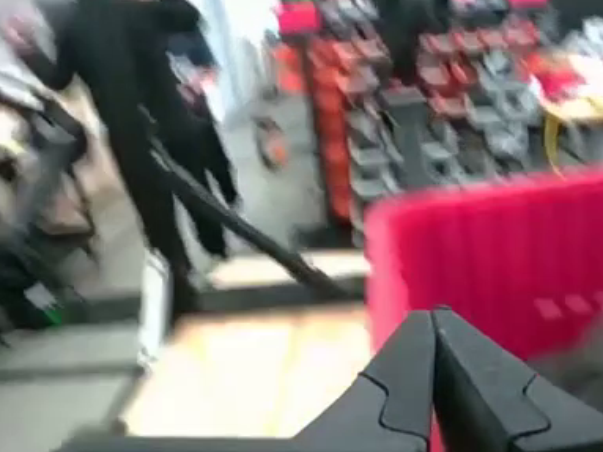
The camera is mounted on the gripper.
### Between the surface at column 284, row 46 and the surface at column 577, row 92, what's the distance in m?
1.47 meters

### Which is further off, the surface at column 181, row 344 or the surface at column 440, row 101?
the surface at column 440, row 101

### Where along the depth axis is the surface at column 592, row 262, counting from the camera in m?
0.48 meters

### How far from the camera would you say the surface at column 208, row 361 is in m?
0.65 meters

